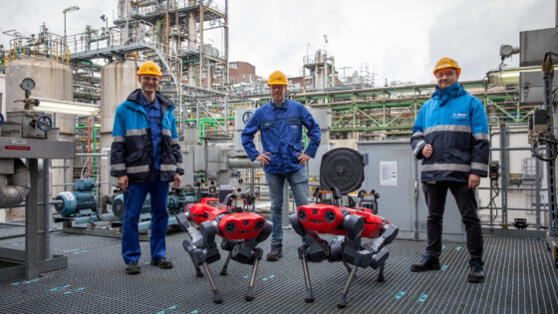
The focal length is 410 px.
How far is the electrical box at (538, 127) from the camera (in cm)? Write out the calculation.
Edge pixels: (536, 108), (537, 141)
Actual span ~ 25.8 cm
Span in pixels = sqrt((537 - 536)**2 + (141 - 108)**2) = 33 px
Depth = focal length * actual span / span in pixels = 410 * 25.8 / 33 = 320.5 cm
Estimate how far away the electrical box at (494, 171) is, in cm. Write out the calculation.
Edge pixels: (494, 160), (494, 180)
Actual span ~ 29.8 cm
Span in pixels = 180 - 160 = 20 px
Depth = focal length * actual span / span in pixels = 410 * 29.8 / 20 = 610.9 cm
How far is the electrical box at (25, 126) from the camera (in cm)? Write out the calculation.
Edge pixels: (0, 126), (51, 129)
Actual span ~ 38.9 cm
Span in pixels = sqrt((51 - 0)**2 + (129 - 126)**2) = 51 px
Depth = focal length * actual span / span in pixels = 410 * 38.9 / 51 = 312.7 cm
